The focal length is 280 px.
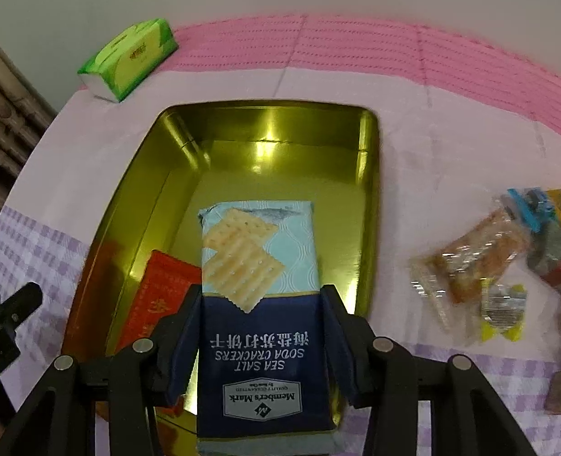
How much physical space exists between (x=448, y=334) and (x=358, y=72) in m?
0.252

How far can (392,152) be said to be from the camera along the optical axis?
206 millimetres

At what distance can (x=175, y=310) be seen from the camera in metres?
0.164

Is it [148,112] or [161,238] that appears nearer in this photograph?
[161,238]

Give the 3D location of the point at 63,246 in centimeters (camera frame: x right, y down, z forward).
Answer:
(-21.5, 2.0, 21.7)

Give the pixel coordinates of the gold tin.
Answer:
(369,166)

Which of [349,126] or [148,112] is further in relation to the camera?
[148,112]

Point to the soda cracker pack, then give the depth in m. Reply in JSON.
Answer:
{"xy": [260, 302], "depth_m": 0.109}

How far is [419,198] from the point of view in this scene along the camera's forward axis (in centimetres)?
18.6

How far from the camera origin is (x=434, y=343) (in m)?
0.146

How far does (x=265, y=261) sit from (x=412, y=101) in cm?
21.6

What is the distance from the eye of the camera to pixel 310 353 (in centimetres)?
9.9

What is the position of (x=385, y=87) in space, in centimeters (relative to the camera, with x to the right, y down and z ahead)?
(10.5, -13.5, 23.6)

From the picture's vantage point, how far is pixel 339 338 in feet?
0.282

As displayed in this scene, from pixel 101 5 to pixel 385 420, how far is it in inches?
25.60

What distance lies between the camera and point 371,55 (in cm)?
25.9

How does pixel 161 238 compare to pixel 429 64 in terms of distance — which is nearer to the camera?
pixel 161 238

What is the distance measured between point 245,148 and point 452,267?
17.9cm

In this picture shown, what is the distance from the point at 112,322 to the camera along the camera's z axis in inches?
6.84
